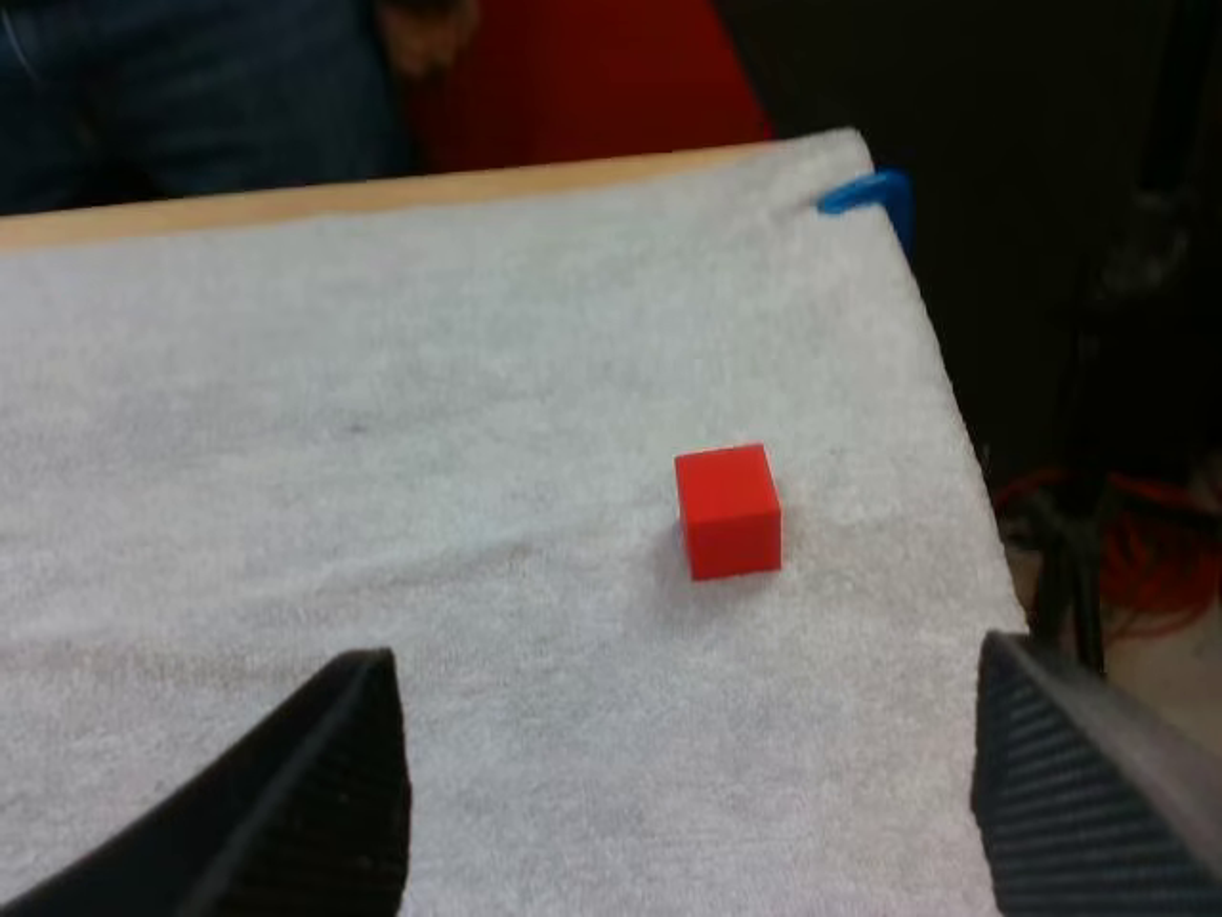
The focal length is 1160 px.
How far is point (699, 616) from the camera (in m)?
0.491
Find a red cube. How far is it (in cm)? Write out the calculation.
Location: (728, 491)
Edge pixels: (720, 449), (740, 574)
Size in the image = √((740 - 720)² + (574 - 449)²) = 127 px
Physical size ≈ 5.4 cm
Depth = focal length · physical size / size in the image = 1160 · 5.4 / 127 = 49.3 cm
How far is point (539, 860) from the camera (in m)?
0.423
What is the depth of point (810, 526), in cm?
51.9
